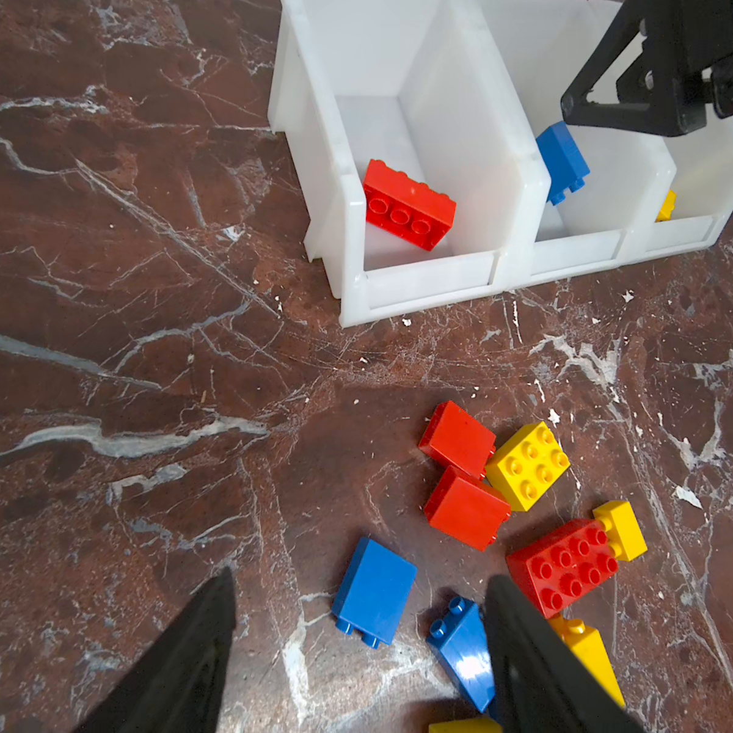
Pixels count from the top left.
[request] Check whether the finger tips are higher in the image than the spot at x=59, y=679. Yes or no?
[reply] yes
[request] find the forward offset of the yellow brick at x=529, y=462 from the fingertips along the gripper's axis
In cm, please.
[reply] 14.5 cm
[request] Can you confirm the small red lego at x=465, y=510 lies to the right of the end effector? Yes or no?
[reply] yes
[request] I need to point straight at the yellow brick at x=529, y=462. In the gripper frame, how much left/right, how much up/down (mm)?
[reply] 111 mm to the right / 81 mm down
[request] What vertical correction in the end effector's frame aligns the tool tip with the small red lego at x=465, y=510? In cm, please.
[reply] 8.8 cm down
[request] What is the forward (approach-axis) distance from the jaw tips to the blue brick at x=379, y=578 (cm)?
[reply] 8.6 cm
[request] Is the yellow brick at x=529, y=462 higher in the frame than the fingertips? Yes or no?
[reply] yes
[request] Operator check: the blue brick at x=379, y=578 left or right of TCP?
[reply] right
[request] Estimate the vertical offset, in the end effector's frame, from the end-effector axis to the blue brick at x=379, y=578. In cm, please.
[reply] 10.4 cm down
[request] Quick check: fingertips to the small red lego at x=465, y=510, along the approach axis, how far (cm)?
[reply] 11.4 cm
